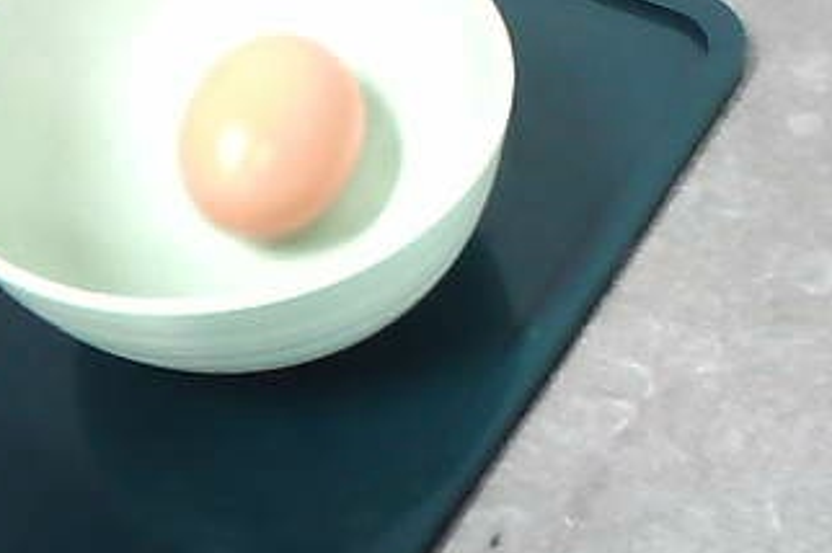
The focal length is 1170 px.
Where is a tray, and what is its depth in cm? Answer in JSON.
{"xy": [179, 546], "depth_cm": 27.0}
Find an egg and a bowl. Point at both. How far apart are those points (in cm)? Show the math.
Egg: at (277, 114), depth ~ 28.3 cm
Bowl: at (47, 102), depth ~ 28.5 cm
Difference across the image ~ 5.6 cm
Depth difference = 28.5 - 28.3 = 0.2 cm
Distance = sqrt(difference across the image**2 + depth difference**2) = sqrt(5.6**2 + 0.2**2) = 5.6 cm
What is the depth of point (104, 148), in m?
0.299
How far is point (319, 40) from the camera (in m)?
0.307
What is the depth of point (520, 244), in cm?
31.7
